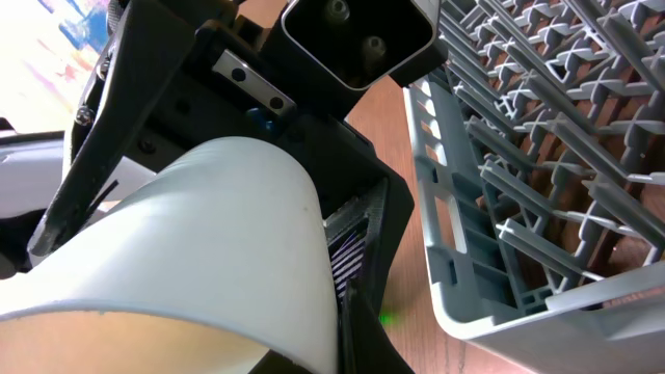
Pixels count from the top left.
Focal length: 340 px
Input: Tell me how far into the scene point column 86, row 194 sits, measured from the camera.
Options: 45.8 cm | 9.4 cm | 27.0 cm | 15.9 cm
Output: 9.4 cm
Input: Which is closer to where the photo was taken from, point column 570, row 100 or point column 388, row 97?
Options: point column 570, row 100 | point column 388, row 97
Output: point column 570, row 100
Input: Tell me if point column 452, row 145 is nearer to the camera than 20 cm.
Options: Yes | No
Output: No
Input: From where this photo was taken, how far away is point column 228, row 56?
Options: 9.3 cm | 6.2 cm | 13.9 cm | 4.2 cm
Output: 13.9 cm
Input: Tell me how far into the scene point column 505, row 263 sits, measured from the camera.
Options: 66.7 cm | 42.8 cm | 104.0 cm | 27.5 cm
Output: 27.5 cm
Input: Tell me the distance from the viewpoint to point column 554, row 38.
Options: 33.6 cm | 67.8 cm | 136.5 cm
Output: 33.6 cm
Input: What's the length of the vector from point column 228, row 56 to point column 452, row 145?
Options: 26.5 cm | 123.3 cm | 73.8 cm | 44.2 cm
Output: 26.5 cm
